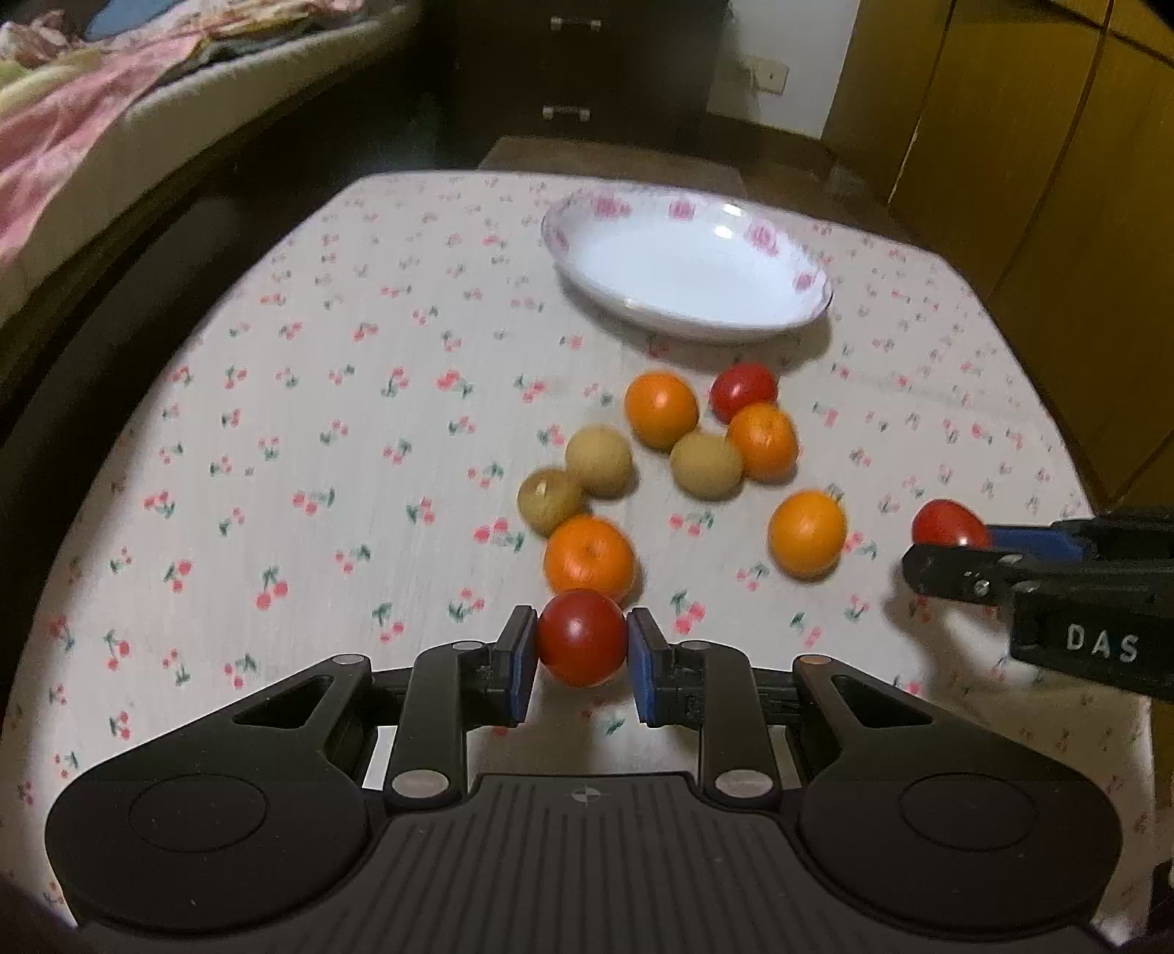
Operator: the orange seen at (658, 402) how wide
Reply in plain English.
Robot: Around 1.3 in across.
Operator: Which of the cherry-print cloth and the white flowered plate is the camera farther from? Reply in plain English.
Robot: The more distant is the white flowered plate.
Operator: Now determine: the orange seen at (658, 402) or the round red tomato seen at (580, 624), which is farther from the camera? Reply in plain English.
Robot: The orange lies farther out.
